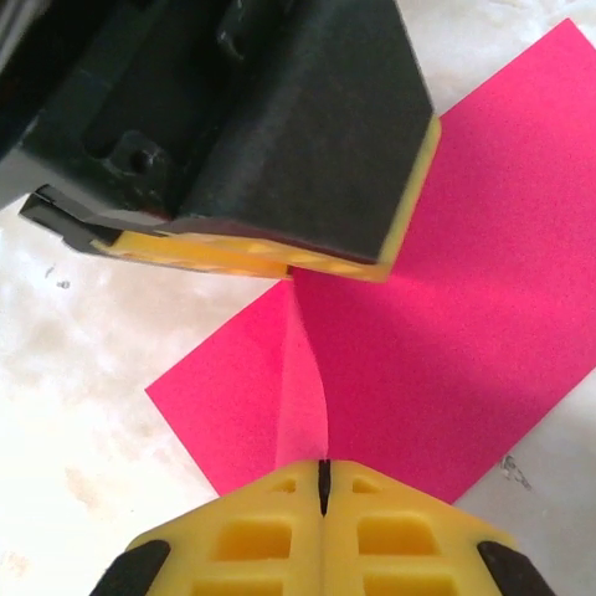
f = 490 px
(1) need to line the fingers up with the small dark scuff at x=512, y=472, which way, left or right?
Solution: Right.
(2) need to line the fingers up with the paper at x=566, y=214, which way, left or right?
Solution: Right.
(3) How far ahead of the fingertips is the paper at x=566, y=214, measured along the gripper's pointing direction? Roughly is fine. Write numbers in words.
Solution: Four inches.
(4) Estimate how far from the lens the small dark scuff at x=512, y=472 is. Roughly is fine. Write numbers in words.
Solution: Six inches.
